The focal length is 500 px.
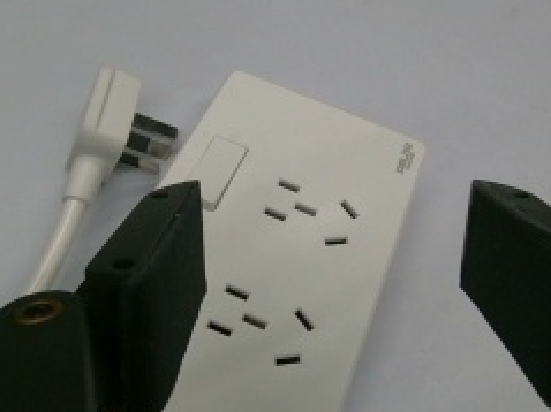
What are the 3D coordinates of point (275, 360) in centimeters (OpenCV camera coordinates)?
(0.0, 4.7, 15.1)

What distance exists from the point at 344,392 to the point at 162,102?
0.14 metres

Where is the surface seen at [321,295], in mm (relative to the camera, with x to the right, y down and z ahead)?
(15, 29, 161)

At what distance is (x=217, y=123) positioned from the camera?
0.623ft

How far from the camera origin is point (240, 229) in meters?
0.17

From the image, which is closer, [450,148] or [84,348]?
[84,348]

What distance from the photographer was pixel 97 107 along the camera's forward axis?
17.7cm

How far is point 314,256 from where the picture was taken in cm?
16.7

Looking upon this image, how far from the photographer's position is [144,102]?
22.0 centimetres

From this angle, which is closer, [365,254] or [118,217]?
[365,254]

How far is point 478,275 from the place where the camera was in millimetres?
100

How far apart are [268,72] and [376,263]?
0.358ft

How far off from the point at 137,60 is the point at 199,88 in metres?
0.03

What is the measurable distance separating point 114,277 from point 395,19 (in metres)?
0.22

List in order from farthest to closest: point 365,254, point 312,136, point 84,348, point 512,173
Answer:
1. point 512,173
2. point 312,136
3. point 365,254
4. point 84,348

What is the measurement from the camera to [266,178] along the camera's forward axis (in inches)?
7.07

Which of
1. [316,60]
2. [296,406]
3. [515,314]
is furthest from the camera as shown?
[316,60]

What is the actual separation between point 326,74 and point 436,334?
12.5 centimetres

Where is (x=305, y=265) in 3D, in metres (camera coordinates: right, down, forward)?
(0.010, 0.020, 0.165)

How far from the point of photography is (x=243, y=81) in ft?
0.65

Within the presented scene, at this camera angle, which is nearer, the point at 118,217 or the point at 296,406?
the point at 296,406

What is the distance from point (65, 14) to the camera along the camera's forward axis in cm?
23.8

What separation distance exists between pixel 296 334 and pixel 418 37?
16.8cm
